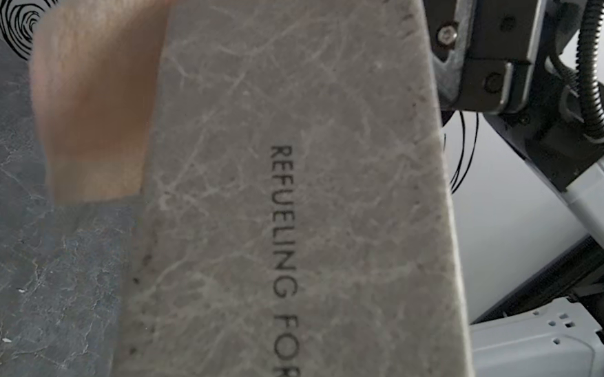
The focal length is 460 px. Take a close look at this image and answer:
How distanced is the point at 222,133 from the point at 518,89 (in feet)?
0.483

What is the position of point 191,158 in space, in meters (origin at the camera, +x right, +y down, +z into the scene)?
(-0.026, -0.006, 0.107)

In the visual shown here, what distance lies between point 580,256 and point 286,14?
28.52 inches

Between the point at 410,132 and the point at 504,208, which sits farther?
the point at 504,208

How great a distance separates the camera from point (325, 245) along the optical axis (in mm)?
94

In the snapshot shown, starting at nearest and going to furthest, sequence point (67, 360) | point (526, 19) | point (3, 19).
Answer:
point (526, 19)
point (67, 360)
point (3, 19)

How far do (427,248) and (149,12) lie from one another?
94 mm

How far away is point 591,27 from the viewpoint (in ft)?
0.846

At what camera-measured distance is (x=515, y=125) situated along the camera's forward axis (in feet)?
1.077

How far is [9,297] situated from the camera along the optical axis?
14.64 inches

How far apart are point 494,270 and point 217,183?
703 millimetres

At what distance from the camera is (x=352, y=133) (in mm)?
105

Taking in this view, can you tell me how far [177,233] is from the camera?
99mm

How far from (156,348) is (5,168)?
1.549ft

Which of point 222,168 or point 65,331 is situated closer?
point 222,168

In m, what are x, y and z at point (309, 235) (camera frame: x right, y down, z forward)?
(0.001, 0.009, 0.095)

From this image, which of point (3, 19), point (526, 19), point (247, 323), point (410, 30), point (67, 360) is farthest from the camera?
point (3, 19)

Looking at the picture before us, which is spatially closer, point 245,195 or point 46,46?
point 245,195

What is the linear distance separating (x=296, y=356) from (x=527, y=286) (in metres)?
0.738

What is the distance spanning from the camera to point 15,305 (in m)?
0.372

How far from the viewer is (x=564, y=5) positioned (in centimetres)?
26.5

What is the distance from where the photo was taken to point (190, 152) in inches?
4.22

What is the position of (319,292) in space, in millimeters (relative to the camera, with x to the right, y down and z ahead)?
(3, 19, 90)
